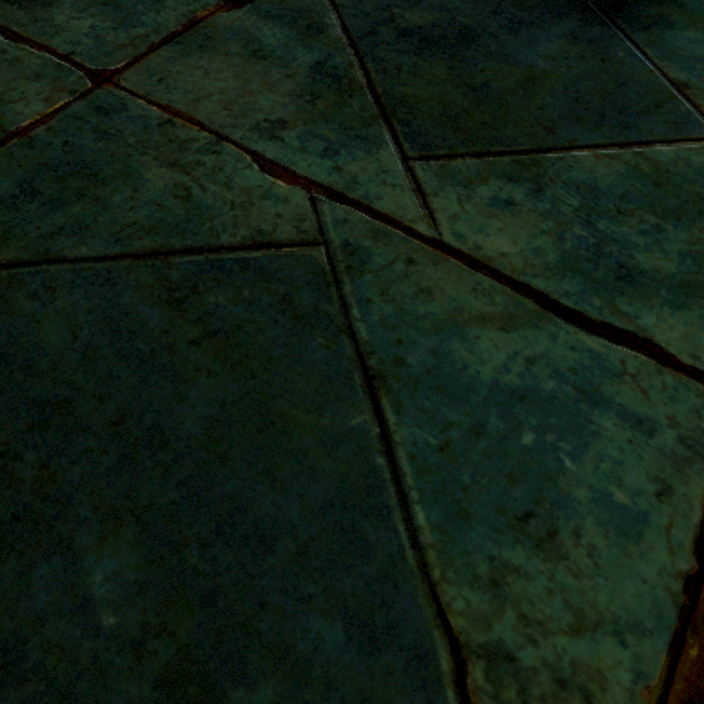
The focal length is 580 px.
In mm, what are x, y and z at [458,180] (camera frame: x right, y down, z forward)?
(630, -1057, 3636)

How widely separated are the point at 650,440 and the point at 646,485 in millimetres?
231

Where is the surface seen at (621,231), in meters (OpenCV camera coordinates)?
(1.52, -0.70, 3.54)

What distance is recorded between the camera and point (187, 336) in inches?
109

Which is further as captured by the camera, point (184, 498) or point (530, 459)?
point (530, 459)

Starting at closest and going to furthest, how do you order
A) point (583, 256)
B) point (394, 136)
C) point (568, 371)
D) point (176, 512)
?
1. point (176, 512)
2. point (568, 371)
3. point (583, 256)
4. point (394, 136)

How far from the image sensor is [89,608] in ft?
6.83

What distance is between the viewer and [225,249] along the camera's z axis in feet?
10.2

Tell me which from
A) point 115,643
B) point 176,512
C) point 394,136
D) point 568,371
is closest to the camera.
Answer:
point 115,643

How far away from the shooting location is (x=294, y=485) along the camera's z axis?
2450mm

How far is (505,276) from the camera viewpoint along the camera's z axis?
3244 mm

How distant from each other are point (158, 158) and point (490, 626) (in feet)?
9.97

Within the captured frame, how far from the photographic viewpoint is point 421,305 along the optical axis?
306cm

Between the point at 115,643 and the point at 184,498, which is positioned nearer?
the point at 115,643

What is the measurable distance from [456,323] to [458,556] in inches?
45.1

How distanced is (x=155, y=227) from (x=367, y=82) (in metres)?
1.98

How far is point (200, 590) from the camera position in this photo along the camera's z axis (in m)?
2.18

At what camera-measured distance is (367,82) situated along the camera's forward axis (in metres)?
4.12

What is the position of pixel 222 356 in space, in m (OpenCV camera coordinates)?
(-0.63, 0.02, 2.74)

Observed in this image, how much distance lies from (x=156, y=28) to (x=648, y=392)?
4.16 m

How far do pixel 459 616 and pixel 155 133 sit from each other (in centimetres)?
320

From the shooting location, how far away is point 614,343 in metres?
3.08

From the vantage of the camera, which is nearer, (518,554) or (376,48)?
(518,554)
